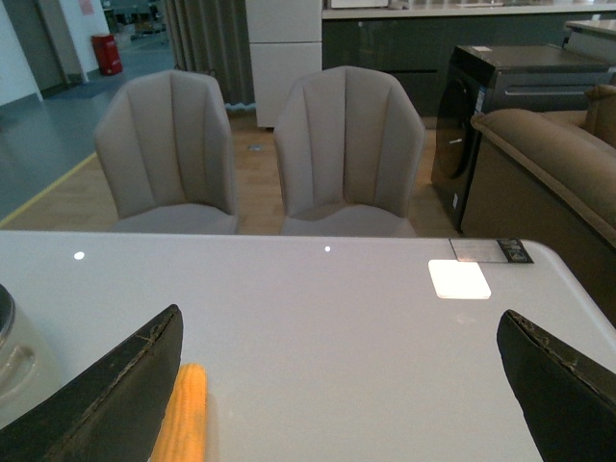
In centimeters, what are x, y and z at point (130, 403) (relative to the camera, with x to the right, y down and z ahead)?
(-3.5, 3.3, 7.5)

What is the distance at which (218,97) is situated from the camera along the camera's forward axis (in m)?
1.141

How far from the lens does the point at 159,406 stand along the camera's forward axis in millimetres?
87

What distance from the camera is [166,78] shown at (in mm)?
1135

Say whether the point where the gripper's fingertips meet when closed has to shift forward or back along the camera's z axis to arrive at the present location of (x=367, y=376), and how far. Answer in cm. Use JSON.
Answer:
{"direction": "forward", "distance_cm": 39.5}

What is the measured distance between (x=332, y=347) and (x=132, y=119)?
0.975 metres

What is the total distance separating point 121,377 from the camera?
0.072 metres

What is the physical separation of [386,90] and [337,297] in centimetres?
72.6

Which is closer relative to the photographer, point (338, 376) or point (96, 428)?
point (96, 428)

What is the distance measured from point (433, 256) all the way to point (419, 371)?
27.0cm

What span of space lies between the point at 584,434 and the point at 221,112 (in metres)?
1.187

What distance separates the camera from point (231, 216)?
1.275m

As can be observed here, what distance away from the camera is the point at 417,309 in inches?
23.72

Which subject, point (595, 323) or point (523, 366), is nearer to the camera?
point (523, 366)

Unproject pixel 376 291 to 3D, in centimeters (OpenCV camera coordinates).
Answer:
(11.4, 9.2, 63.8)

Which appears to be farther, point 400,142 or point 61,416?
point 400,142

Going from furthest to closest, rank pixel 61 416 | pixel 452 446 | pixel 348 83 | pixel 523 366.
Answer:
pixel 348 83
pixel 452 446
pixel 523 366
pixel 61 416

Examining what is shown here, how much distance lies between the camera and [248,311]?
0.602 meters

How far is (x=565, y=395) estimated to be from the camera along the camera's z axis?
0.077 metres

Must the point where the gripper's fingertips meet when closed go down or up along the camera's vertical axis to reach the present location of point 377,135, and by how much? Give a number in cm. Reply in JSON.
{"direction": "up", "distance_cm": 32.3}

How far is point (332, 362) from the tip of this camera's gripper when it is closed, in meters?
0.441

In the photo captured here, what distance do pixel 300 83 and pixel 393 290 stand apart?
735mm

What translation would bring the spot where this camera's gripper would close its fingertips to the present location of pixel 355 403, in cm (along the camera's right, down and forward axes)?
(4.9, 18.1, 36.1)

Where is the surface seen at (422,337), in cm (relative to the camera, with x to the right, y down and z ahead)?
(16.5, 14.8, 55.4)

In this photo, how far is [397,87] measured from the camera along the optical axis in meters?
1.097

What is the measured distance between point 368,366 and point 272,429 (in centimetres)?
15.1

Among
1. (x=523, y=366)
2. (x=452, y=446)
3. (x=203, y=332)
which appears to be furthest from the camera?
(x=203, y=332)
